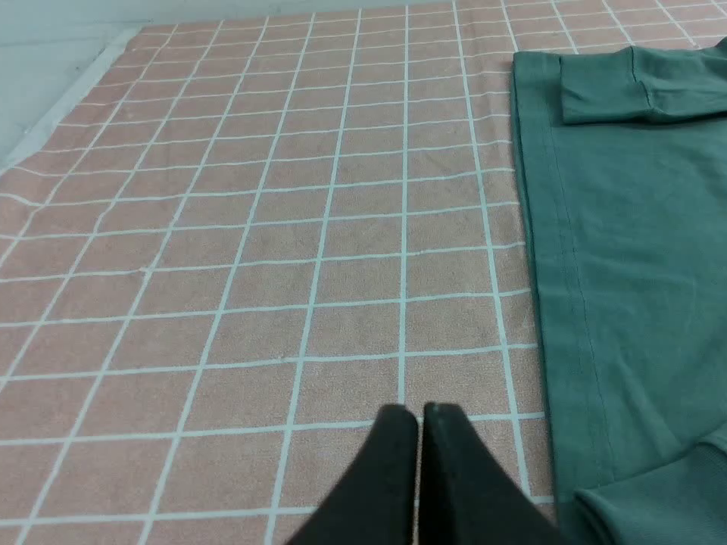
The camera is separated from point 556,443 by 26 centimeters.
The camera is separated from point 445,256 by 37 centimeters.
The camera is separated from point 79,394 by 32 centimeters.
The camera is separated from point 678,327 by 30 centimeters.
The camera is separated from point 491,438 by 27 centimeters.
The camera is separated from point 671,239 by 35 centimeters.
